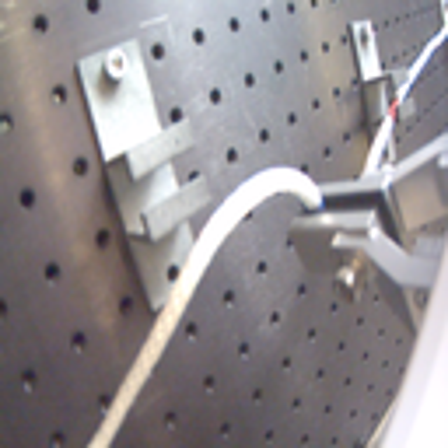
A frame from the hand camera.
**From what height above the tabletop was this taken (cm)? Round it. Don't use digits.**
Fifteen centimetres.

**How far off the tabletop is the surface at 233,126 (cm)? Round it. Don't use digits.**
Zero centimetres.

